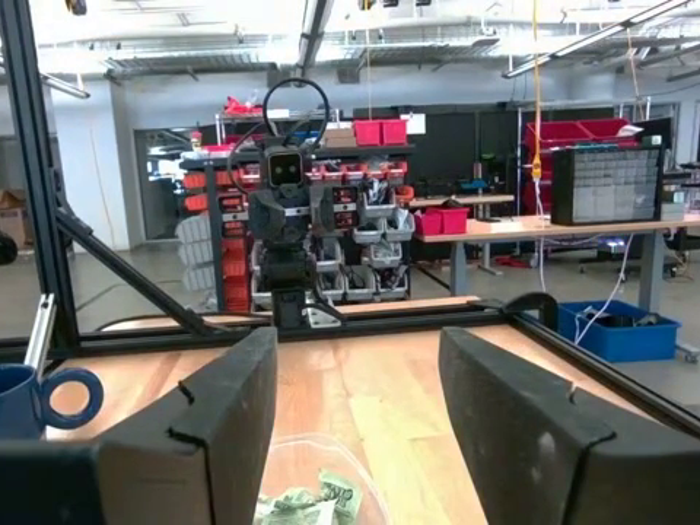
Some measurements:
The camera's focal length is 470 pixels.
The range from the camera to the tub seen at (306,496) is thirty-eight centimetres.
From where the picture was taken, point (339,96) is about five hundred twenty-six centimetres away.
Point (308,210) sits sixty-one centimetres from the camera.
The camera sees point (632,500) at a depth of five centimetres.
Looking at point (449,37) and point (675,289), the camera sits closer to point (675,289).
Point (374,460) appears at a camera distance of forty-four centimetres.
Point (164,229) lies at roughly five hundred thirty-nine centimetres from the camera.
